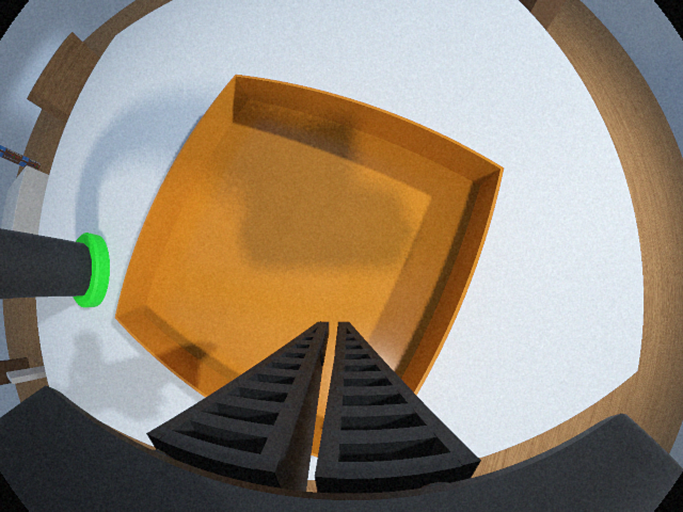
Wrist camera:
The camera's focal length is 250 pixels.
The picture puts the spot at pixel [123, 387] at a depth of 7 inches.
Along the camera's viewing axis, the spot at pixel [156, 422] is 7 inches out.
Going straight from the spot at pixel [123, 387] to the tray at pixel [306, 236] covers 11 inches.
Between the spot at pixel [267, 52] and the spot at pixel [156, 422], the distance is 17 inches.
